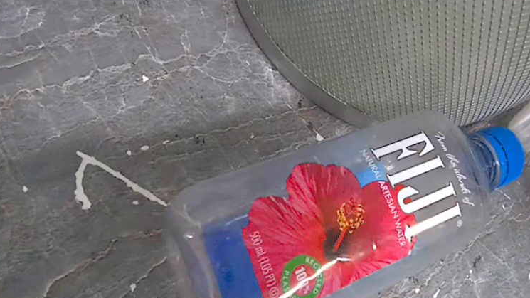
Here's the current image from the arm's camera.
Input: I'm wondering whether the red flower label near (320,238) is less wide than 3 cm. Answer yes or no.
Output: No
